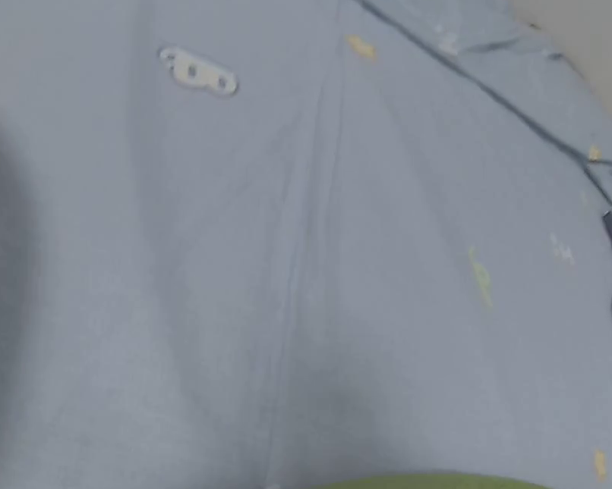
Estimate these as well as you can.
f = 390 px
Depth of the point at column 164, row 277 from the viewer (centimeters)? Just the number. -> 16.1
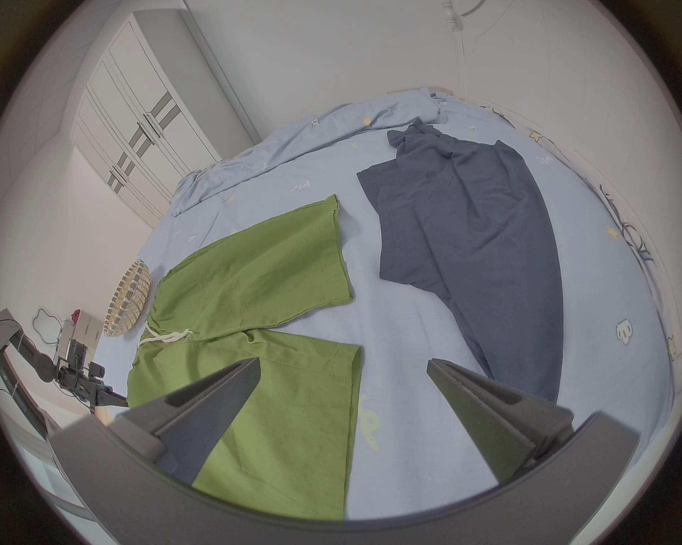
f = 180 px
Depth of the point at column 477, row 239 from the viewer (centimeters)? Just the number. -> 19.6
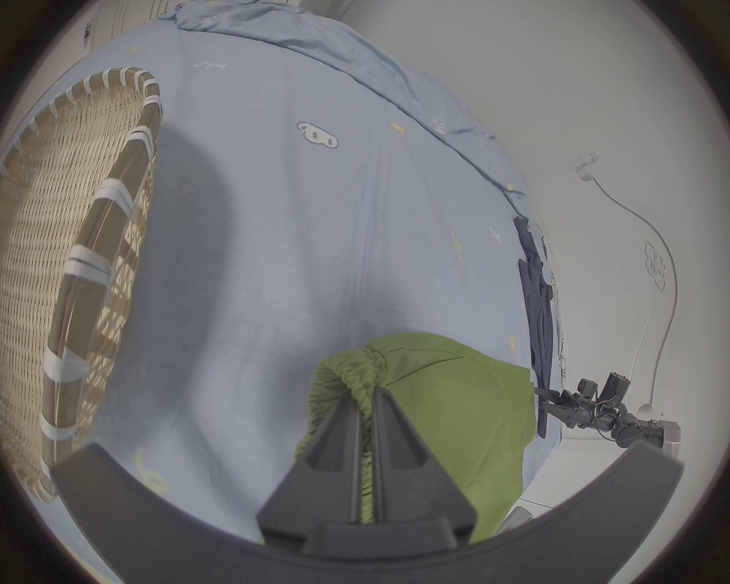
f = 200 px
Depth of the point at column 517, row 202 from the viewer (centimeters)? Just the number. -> 58.3
